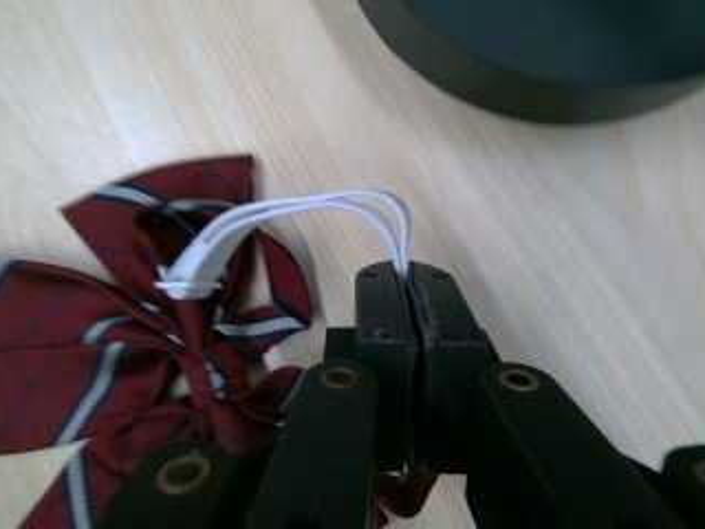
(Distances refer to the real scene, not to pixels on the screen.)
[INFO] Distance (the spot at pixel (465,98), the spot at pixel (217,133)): 7.9 cm
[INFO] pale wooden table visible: yes
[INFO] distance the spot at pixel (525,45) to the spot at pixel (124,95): 12.9 cm
